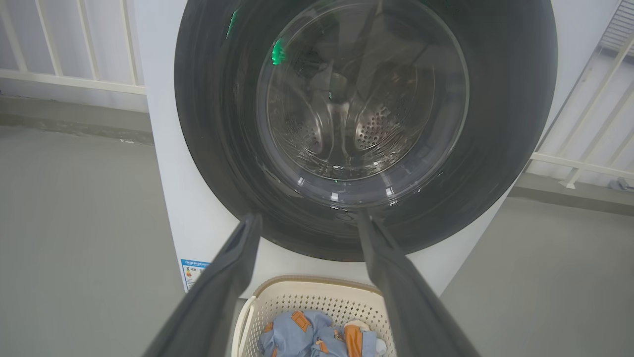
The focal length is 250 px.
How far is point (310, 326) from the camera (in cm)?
46.0
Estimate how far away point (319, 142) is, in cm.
39.3
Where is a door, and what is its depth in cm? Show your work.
Location: (208, 124)
Endpoints: (182, 131), (542, 131)
Size in pixels = 542 - 182 = 360 px
Real size ≈ 45.4 cm
Distance = focal length · real size / size in pixels = 250 · 45.4 / 360 = 31.5 cm
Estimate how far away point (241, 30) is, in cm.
27.0
